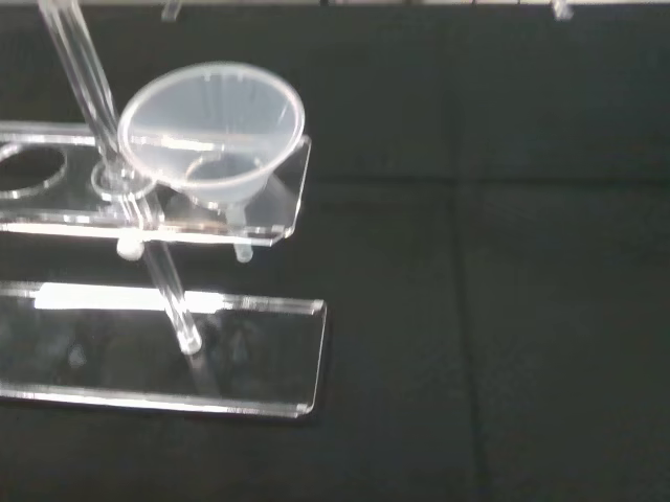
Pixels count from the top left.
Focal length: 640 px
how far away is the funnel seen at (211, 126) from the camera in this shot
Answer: approx. 34.5 centimetres
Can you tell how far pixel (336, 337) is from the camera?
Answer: approx. 49.3 centimetres
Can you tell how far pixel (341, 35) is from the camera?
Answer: approx. 77.5 centimetres
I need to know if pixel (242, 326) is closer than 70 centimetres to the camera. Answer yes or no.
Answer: yes
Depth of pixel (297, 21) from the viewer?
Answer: approx. 79.7 centimetres
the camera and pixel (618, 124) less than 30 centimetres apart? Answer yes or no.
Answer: no
